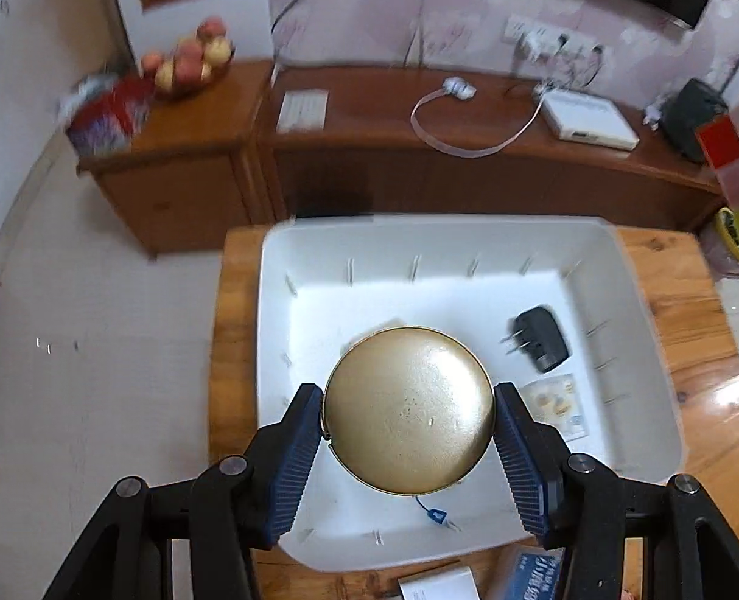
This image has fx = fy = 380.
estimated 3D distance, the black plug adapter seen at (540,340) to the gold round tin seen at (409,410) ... 23.9 cm.
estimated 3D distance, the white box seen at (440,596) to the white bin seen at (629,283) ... 29.7 cm.
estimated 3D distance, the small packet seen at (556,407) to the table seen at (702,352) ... 26.1 cm.
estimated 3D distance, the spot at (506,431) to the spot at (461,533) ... 18.1 cm.
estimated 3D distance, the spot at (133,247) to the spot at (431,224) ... 122.0 cm.
